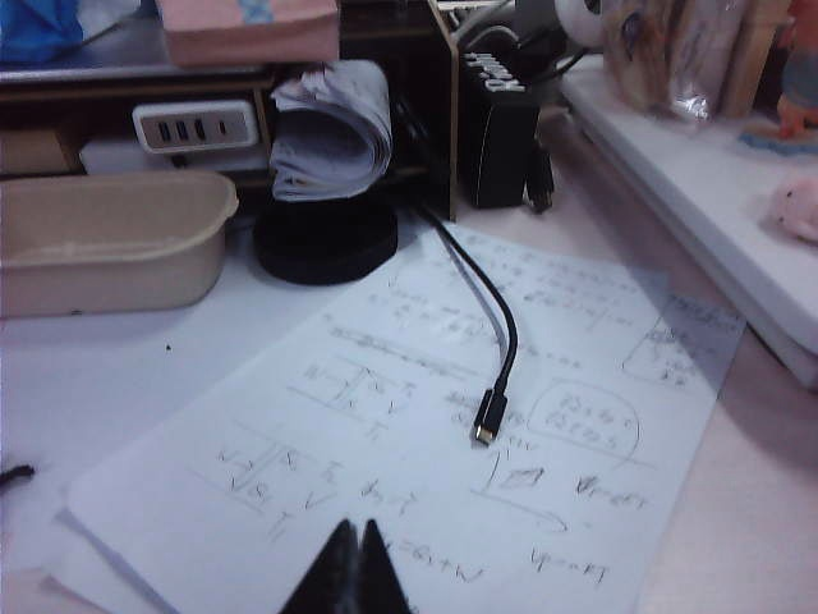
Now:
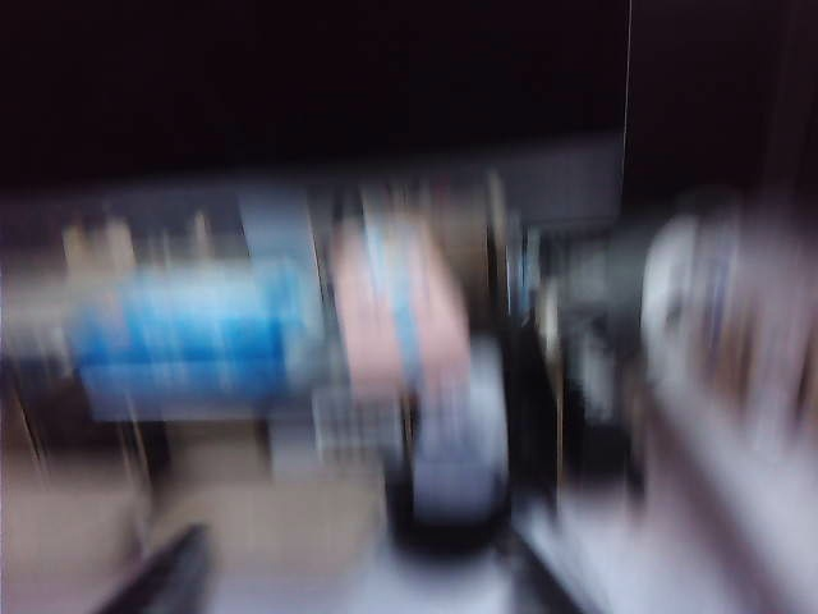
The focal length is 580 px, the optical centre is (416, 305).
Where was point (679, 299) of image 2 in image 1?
out of view
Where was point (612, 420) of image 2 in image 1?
[512, 94]
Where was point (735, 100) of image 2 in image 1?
out of view
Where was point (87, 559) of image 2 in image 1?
out of view
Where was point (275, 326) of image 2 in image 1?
out of view
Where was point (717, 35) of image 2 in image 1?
out of view
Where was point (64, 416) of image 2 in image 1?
out of view
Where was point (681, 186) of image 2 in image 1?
out of view
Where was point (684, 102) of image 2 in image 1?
out of view
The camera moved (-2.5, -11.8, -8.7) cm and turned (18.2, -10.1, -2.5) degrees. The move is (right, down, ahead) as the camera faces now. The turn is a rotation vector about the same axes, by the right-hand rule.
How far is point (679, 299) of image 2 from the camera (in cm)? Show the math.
Same point in image 1: out of view, so can't triangulate
Depth ~ 59.4 cm
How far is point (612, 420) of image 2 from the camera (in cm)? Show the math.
Same point in image 1: (512, 94)
Lens distortion: small
With the camera's turn undone = (512, 94) rotated by (-18.2, 10.1, 2.5) degrees = (618, 289)
Shift in y = 289 - 420 = -131 px
Pixels from centre = 289 - 305 = -16 px
Depth = (focal length * move down - pixels from centre * move ahead) / shift = (580 * (-11.8) - (-16) * (-8.7)) / (-131) = (-6844 - 139.2) / (-131) = -6983.2 / (-131) = 53.3 cm
